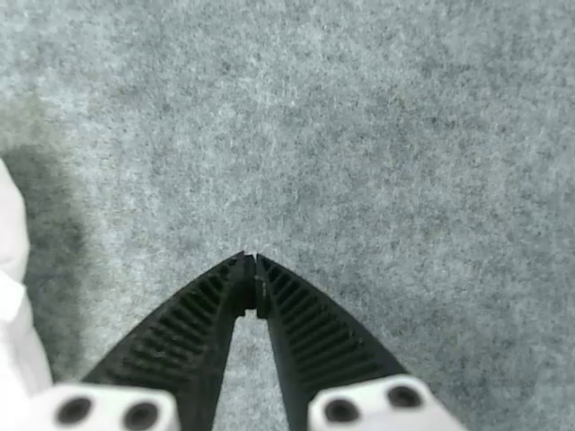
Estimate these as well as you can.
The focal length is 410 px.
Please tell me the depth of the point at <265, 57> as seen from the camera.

About 136 millimetres

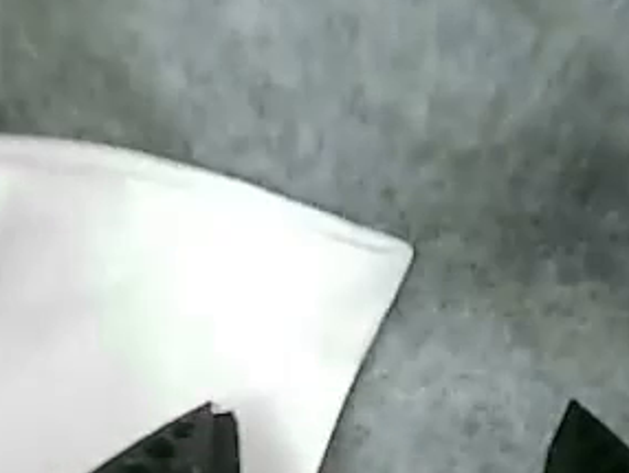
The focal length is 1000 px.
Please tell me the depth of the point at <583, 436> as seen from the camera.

About 119 millimetres

